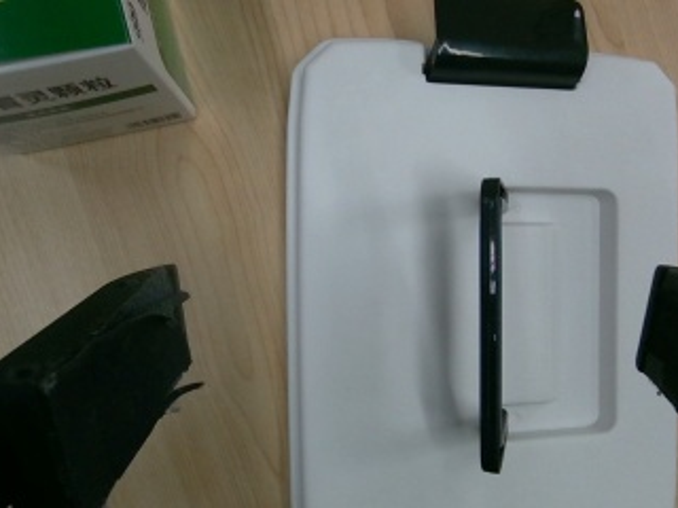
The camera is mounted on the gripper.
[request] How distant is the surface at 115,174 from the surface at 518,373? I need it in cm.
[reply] 19.7 cm
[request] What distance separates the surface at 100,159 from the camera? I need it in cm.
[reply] 20.9 cm
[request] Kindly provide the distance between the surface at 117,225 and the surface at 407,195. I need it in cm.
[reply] 12.8 cm
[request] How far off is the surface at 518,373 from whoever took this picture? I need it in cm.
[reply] 19.7 cm
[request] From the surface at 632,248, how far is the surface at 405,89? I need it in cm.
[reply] 12.5 cm
